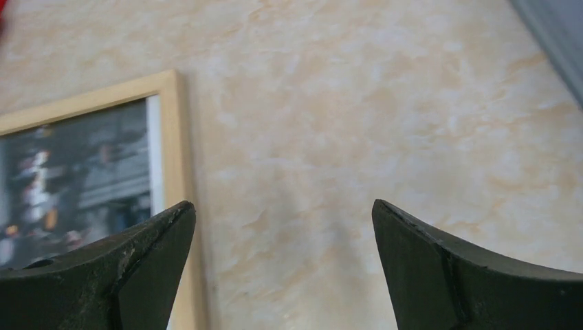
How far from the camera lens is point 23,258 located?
28.2 cm

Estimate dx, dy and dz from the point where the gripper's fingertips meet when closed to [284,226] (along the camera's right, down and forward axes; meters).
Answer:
(-0.003, 0.031, 0.111)

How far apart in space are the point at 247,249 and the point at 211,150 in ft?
0.336

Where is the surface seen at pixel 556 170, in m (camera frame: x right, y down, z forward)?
(0.214, 0.003, 0.237)

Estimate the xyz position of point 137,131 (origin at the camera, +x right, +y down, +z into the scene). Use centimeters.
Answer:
(-15.8, -3.6, 30.2)

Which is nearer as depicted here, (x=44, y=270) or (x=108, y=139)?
(x=44, y=270)

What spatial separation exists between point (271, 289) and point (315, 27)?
0.858 ft

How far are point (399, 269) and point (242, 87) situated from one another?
9.65 inches

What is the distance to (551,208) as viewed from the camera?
230mm

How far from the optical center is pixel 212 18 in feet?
1.116

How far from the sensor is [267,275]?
0.821 feet

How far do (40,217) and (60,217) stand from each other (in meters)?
0.023

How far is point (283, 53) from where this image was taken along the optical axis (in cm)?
31.1

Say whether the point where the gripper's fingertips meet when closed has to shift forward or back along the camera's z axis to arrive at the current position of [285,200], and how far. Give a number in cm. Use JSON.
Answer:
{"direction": "forward", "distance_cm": 11.7}

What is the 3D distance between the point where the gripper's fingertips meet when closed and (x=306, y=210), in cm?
11.4

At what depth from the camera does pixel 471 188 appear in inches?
9.60

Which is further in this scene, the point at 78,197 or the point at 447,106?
the point at 78,197

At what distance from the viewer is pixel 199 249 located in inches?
10.48

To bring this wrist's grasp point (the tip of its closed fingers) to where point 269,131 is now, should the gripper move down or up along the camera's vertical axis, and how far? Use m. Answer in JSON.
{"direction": "up", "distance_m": 0.055}

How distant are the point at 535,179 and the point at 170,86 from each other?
1.113 ft

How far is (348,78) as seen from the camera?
29.0 centimetres

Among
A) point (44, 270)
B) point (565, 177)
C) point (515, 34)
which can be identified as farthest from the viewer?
point (515, 34)

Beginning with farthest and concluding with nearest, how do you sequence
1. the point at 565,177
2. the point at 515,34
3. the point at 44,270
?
the point at 515,34
the point at 565,177
the point at 44,270

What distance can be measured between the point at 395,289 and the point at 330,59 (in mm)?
240

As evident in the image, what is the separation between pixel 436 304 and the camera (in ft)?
0.286

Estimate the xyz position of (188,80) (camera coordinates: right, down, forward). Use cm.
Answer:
(-11.2, -9.3, 32.1)

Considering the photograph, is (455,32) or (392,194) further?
(455,32)
